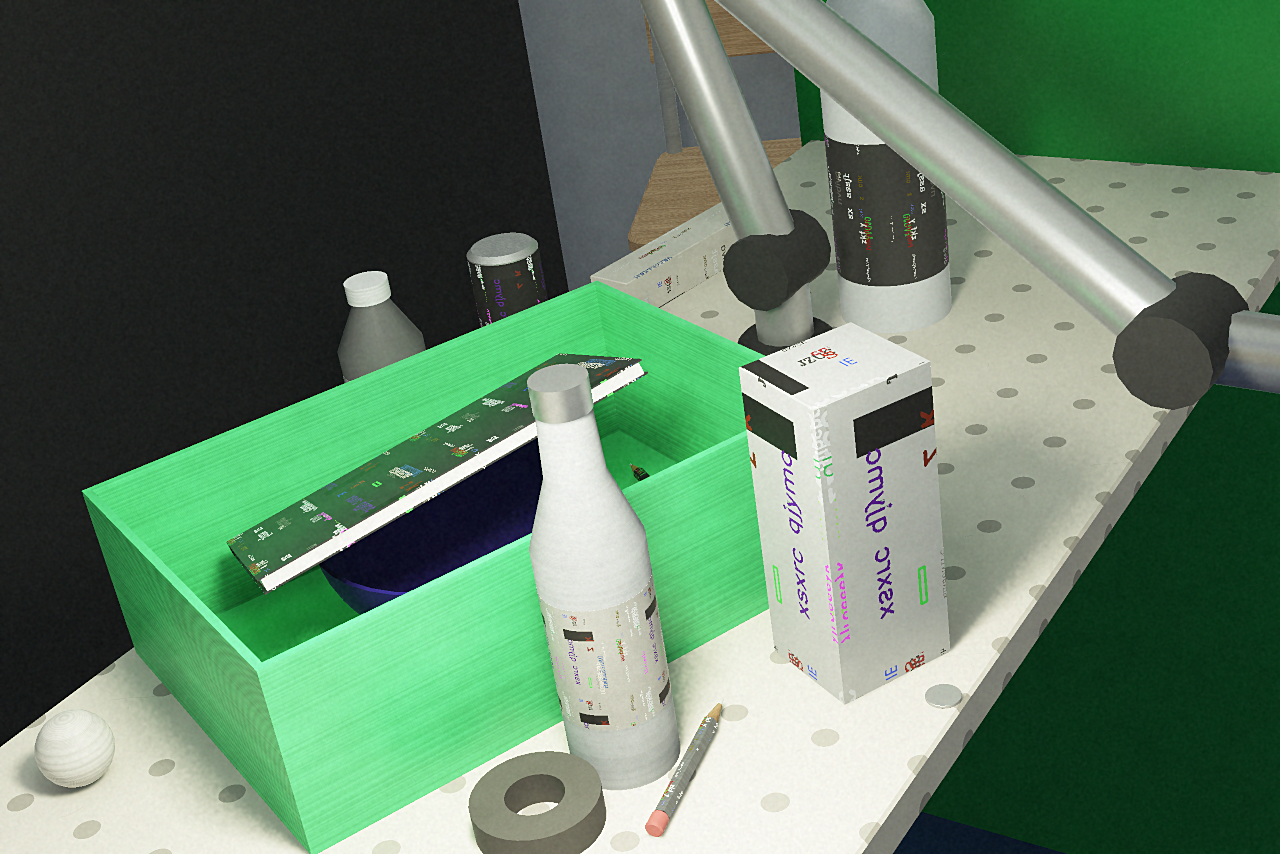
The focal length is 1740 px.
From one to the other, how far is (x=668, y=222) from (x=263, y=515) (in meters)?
1.687

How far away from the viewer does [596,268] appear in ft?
11.891

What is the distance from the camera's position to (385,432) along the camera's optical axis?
115.8cm

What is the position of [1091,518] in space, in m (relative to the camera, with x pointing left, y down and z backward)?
(-0.283, 0.057, -1.091)

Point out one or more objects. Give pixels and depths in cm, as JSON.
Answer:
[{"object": "box", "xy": [673, 259], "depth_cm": 146.2}, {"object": "pencil", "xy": [683, 773], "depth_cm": 91.4}]

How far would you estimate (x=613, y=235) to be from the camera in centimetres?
358.3

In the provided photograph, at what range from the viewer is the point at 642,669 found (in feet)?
2.935

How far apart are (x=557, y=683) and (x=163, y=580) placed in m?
0.228

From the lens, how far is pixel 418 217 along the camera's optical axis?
6.021 feet

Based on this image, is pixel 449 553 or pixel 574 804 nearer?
pixel 574 804

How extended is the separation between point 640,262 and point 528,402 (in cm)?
45.5

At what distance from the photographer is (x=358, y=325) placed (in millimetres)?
1181

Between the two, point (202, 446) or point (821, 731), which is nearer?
point (821, 731)

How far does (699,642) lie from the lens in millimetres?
1027

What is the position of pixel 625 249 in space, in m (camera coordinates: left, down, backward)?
(0.030, -0.366, -3.594)

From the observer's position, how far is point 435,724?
3.054 feet

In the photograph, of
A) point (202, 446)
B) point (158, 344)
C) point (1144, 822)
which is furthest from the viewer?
point (1144, 822)

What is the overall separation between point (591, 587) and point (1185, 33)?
36.44 inches
